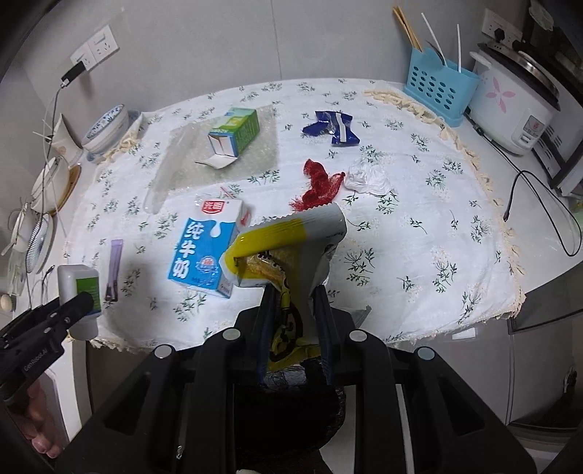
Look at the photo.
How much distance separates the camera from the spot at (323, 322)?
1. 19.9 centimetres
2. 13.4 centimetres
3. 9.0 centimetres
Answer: 3
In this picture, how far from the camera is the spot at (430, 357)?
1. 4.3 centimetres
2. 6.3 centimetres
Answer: 2
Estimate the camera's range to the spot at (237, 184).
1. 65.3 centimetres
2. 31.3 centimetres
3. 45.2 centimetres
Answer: 2
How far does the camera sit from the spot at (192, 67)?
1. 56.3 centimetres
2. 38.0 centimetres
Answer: 2
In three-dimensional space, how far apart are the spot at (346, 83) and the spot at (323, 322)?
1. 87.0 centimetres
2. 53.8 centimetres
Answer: 2
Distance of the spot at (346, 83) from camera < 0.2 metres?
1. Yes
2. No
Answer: 2
